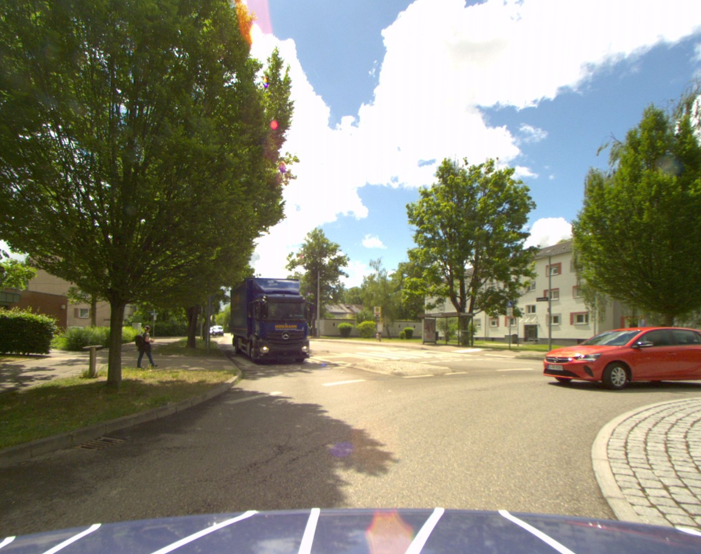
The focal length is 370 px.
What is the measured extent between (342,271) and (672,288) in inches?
1605

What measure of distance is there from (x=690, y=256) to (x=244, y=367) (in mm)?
17800

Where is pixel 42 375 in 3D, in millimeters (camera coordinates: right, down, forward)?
(-9313, 2915, 9895)

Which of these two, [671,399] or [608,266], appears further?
[608,266]

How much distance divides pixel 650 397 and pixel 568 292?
36.7m

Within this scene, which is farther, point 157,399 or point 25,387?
point 25,387

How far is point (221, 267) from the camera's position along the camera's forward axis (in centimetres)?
777

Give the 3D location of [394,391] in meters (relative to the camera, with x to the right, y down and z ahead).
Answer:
(1.10, 3.02, 9.45)

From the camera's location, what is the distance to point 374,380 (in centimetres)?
1168

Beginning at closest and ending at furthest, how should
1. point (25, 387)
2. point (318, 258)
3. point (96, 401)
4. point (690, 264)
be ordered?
point (96, 401)
point (25, 387)
point (690, 264)
point (318, 258)

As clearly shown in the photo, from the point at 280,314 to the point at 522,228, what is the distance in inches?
852

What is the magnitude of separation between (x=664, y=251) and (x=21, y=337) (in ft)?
82.0

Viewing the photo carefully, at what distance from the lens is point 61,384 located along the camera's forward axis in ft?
28.1

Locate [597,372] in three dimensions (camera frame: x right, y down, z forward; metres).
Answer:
(5.65, 2.26, 8.82)

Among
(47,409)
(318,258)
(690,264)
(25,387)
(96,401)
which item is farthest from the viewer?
(318,258)

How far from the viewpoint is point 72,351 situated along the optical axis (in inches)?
682

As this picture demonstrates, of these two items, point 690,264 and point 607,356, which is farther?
point 690,264

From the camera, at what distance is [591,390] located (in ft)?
31.8

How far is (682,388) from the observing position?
406 inches

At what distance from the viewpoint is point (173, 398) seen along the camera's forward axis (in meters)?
7.42

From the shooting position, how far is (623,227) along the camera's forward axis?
15.9m

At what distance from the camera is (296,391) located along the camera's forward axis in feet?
30.2

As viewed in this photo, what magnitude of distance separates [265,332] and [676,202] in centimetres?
1591
